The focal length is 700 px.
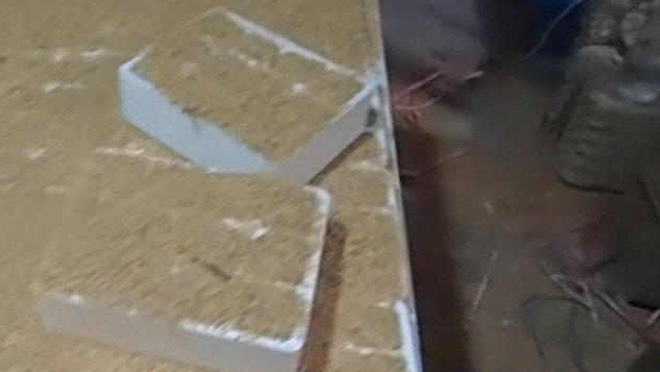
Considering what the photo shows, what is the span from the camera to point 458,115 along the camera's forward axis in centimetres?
231.0

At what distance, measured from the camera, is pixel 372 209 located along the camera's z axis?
790mm

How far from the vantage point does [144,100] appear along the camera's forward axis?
790mm

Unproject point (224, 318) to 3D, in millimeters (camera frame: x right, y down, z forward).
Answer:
(-90, 113, 579)

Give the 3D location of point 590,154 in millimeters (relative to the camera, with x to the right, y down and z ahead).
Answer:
(676, -71, 2069)

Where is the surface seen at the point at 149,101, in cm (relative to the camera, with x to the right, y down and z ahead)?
(-20.8, -9.6, 78.6)

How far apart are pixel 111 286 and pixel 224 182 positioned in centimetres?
15.9

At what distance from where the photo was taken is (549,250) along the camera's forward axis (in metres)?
1.91

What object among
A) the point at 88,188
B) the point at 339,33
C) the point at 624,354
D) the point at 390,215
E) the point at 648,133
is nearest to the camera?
the point at 88,188

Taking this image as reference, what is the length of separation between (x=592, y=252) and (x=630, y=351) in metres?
0.27

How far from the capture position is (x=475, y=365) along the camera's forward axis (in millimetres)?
1680

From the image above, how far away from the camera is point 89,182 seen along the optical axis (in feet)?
2.13

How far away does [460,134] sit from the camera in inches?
85.27

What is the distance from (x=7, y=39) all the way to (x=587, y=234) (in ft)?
5.00

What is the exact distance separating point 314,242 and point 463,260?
1.27 metres

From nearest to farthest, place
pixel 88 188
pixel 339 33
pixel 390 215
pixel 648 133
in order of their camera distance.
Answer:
pixel 88 188
pixel 390 215
pixel 339 33
pixel 648 133

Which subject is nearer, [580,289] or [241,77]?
[241,77]

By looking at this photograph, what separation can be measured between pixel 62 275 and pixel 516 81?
1973 mm

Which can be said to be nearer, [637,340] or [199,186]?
[199,186]

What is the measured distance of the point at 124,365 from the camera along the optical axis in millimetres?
612

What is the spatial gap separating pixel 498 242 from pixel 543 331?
260 mm

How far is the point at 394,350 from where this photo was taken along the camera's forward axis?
2.210 feet
